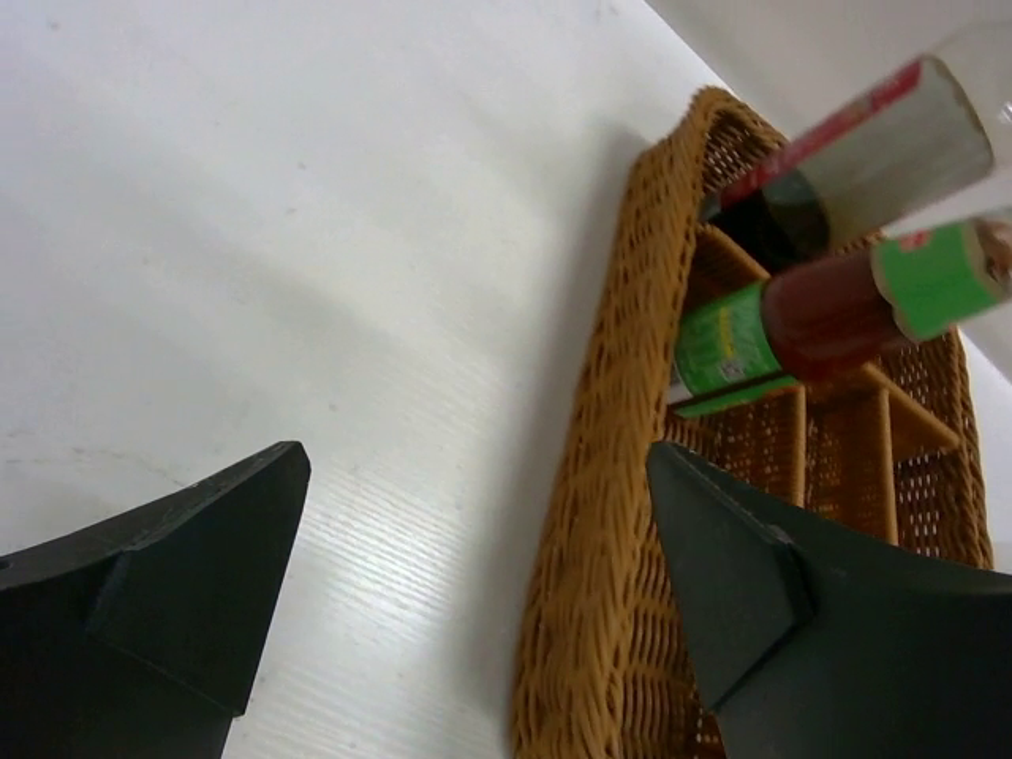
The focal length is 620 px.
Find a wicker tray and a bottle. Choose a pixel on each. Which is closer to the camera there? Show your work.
Wicker tray: at (606, 688), depth ≈ 20.1 cm
Bottle: at (928, 130), depth ≈ 26.7 cm
Comparison: 20.1 < 26.7
Closer: wicker tray
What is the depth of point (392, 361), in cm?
26.5
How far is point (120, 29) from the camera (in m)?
0.24
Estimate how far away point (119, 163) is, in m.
0.23
